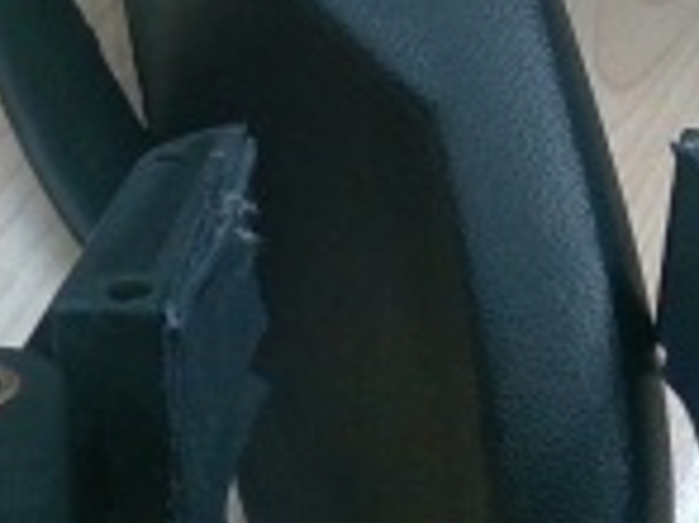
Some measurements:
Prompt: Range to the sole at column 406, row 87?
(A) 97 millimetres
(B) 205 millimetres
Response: A

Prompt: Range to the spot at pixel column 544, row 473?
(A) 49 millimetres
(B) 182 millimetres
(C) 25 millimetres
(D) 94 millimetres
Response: D

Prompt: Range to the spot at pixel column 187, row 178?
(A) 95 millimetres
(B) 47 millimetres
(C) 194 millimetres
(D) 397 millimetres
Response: A

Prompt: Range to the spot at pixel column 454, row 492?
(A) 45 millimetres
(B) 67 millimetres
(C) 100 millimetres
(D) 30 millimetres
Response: C

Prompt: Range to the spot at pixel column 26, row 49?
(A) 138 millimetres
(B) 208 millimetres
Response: B

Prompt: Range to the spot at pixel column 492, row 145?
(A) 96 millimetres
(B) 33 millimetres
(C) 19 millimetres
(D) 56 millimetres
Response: A

